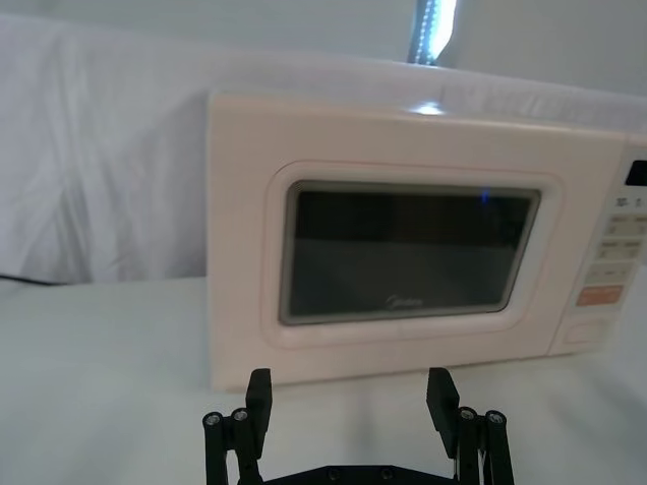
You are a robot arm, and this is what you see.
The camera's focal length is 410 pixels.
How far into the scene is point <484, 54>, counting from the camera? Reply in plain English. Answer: Looking through the camera, point <484, 54> is about 86.5 centimeters away.
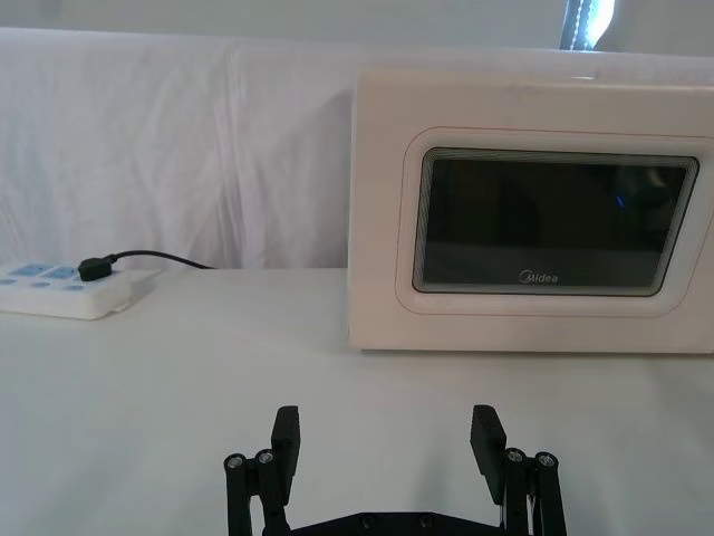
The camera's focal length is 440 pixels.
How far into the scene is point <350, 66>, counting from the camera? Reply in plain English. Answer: Looking through the camera, point <350, 66> is about 60.9 centimeters away.
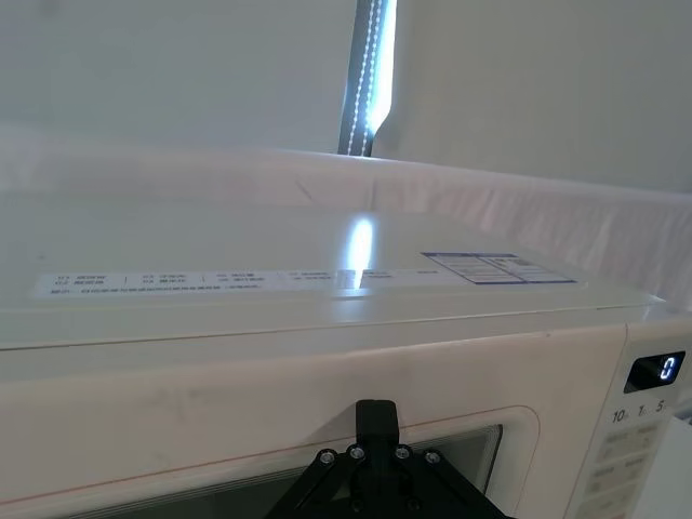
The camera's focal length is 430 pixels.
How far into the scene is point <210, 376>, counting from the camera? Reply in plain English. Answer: Looking through the camera, point <210, 376> is about 15.5 centimeters away.
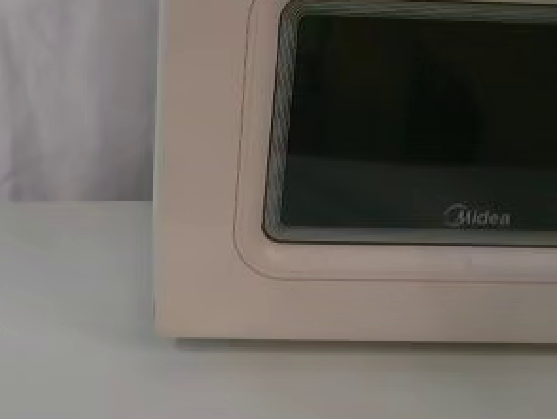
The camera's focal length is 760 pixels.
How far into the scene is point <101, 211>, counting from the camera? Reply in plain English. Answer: Looking through the camera, point <101, 211> is about 60.4 centimeters away.
